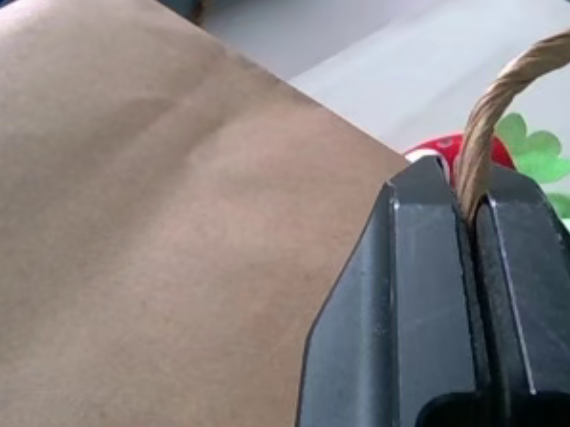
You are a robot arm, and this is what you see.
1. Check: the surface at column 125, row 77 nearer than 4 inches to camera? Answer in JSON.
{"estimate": false}
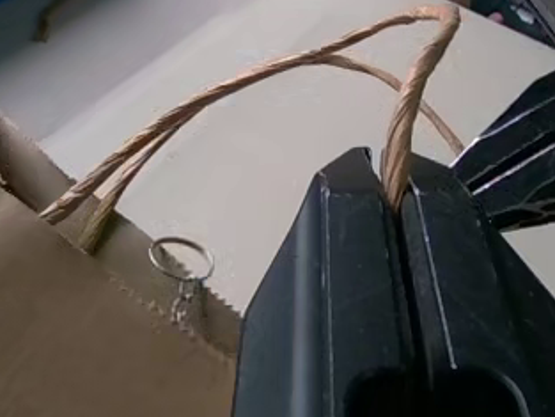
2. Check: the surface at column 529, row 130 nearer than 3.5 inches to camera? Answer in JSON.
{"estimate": false}
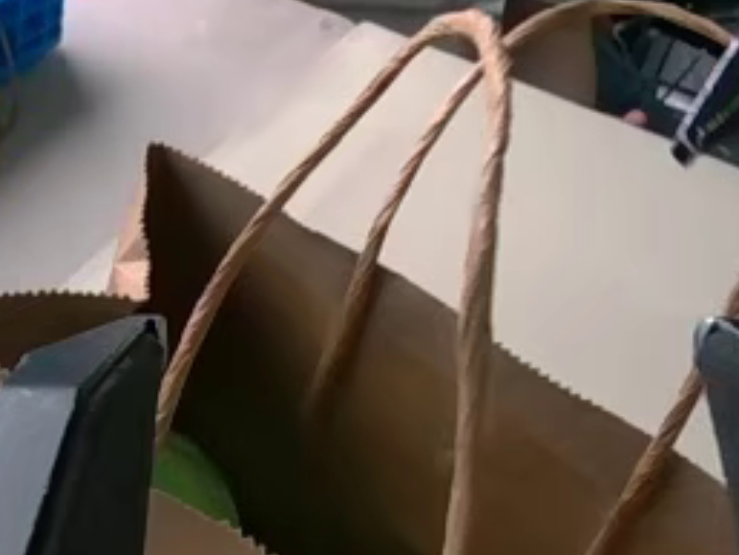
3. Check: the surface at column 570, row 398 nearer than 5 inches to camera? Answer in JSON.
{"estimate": false}
